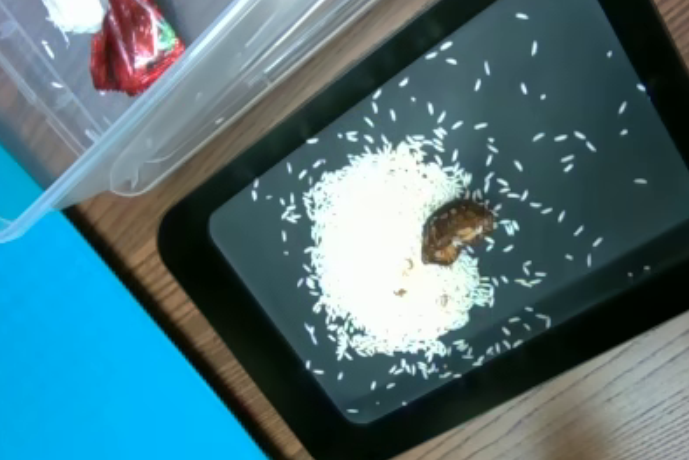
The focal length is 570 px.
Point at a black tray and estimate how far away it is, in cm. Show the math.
Location: (682, 247)
Opposite edges: (369, 56), (537, 383)
Size in pixels = sqrt((537 - 369)**2 + (383 - 56)**2) = 368 px
Actual size ~ 19.8 cm
Distance = focal length * actual size / size in pixels = 570 * 19.8 / 368 = 30.7 cm
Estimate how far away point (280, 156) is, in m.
0.320
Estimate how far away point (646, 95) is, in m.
0.283
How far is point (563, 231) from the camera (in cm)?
31.1
